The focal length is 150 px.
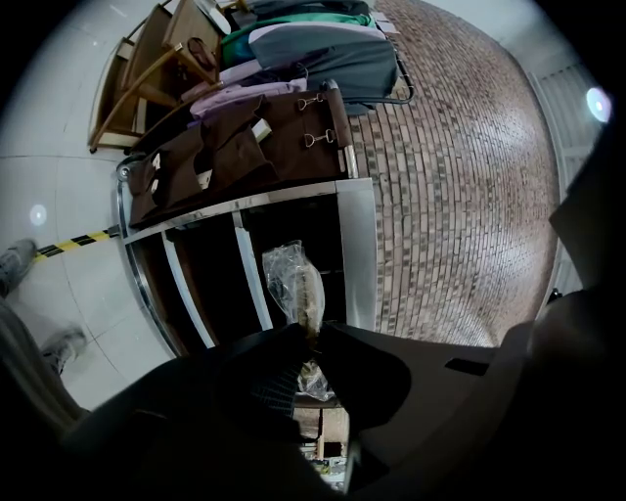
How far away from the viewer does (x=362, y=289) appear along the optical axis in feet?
1.073

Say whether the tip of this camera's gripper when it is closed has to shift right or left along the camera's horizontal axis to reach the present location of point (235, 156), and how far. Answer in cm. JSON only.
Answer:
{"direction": "left", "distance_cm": 16.0}

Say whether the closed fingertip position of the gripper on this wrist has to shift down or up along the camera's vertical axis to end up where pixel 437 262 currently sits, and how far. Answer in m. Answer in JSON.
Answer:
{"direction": "down", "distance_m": 0.054}

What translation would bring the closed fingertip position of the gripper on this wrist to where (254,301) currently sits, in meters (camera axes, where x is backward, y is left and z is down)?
(-0.273, 0.161, 0.101)

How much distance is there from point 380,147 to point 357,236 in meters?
0.713

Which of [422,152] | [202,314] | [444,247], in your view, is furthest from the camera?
[444,247]

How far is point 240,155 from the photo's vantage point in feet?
0.824

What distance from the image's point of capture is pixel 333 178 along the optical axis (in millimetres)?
293

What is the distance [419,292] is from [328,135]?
1.072 metres

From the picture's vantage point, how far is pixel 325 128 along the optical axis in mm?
264

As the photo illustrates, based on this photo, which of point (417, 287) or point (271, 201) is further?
point (417, 287)

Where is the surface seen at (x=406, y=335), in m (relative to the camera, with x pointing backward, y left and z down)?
(-0.944, -0.769, 0.705)

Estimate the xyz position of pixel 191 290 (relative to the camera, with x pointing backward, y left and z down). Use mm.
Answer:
(-438, 429, 158)

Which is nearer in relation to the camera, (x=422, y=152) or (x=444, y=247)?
(x=422, y=152)

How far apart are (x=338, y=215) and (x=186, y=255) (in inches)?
20.78

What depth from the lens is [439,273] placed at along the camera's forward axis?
0.810 metres

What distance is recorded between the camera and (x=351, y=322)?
350 millimetres

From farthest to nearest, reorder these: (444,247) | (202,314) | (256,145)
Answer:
(444,247) > (202,314) > (256,145)

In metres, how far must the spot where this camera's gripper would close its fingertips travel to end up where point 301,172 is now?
0.287

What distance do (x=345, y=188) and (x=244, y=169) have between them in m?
0.213

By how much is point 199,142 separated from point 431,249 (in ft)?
3.974

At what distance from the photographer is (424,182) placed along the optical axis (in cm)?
69.8

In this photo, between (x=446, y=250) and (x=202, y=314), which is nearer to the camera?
(x=202, y=314)

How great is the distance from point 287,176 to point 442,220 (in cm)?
98.4

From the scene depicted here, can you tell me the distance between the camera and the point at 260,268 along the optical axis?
1.250 ft

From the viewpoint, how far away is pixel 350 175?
0.928 feet

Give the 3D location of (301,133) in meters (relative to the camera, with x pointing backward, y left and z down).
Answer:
(-0.277, 0.017, -0.249)
